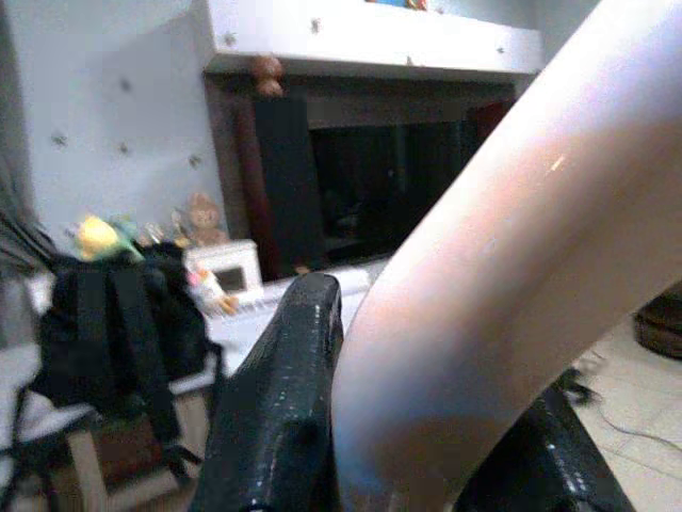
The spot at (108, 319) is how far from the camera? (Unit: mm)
669 mm
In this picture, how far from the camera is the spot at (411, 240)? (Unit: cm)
7.1 cm
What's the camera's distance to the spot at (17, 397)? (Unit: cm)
70.0 cm
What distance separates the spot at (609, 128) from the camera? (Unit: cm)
5.8 cm
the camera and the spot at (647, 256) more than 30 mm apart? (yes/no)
Yes
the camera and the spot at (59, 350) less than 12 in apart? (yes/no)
No
